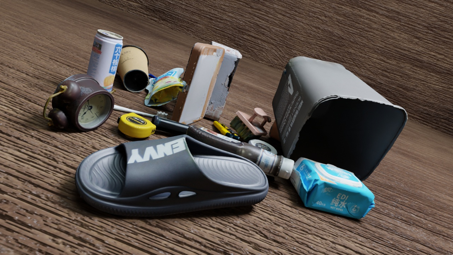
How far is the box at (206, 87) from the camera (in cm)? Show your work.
Edge pixels: (217, 42), (188, 124)
Real span parallel to the image plane ≈ 20.2 cm
Span in the image = √((217 − 188)² + (124 − 42)²) = 87 px
Focal length ≈ 320 px
Depth = focal length × real span / span in the image = 320 × 20.2 / 87 = 74.3 cm
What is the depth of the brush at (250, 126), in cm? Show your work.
Edge pixels: (230, 122), (270, 121)
Real span parallel to the image plane ≈ 9.1 cm
Span in the image = √((270 − 230)² + (122 − 121)²) = 40 px
Depth = focal length × real span / span in the image = 320 × 9.1 / 40 = 72.8 cm
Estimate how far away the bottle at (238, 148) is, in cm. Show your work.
Edge pixels: (186, 132), (291, 171)
Real span parallel to the image plane ≈ 20.2 cm
Span in the image = √((291 − 186)² + (171 − 132)²) = 112 px
Depth = focal length × real span / span in the image = 320 × 20.2 / 112 = 57.7 cm
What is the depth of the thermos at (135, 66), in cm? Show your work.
Edge pixels: (133, 45), (133, 92)
Real span parallel to the image plane ≈ 11.9 cm
Span in the image = 92 − 45 = 47 px
Depth = focal length × real span / span in the image = 320 × 11.9 / 47 = 81.0 cm
